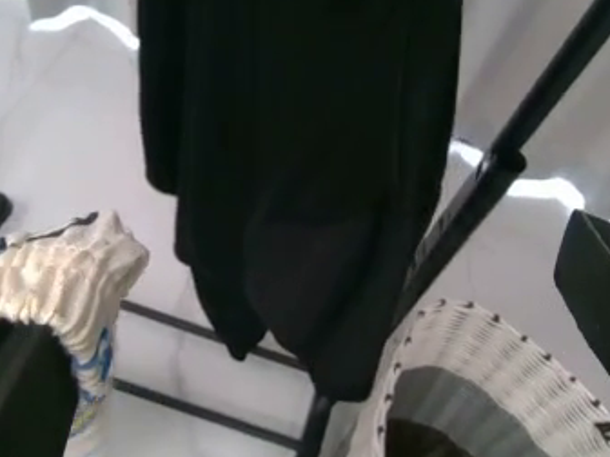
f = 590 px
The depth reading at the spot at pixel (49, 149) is 1237 mm.
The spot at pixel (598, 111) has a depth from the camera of 1227 mm.
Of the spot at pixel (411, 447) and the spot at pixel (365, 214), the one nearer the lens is the spot at pixel (365, 214).
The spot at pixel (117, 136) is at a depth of 1283 mm.
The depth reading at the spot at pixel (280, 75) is 350 mm.
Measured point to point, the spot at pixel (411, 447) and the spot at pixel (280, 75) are 767 mm apart.
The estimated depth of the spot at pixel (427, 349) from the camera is 792 mm.
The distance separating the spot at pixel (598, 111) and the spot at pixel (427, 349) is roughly 744 mm.
